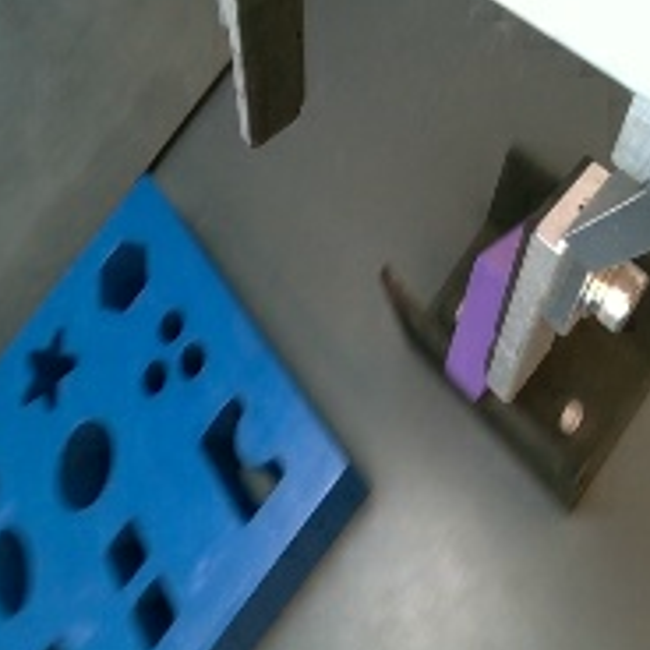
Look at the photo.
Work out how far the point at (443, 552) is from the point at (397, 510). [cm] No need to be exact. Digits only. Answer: 3
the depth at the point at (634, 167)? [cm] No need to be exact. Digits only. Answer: 9
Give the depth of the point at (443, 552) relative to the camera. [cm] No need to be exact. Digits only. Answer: 30
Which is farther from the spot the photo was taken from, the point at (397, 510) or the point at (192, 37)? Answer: point at (192, 37)
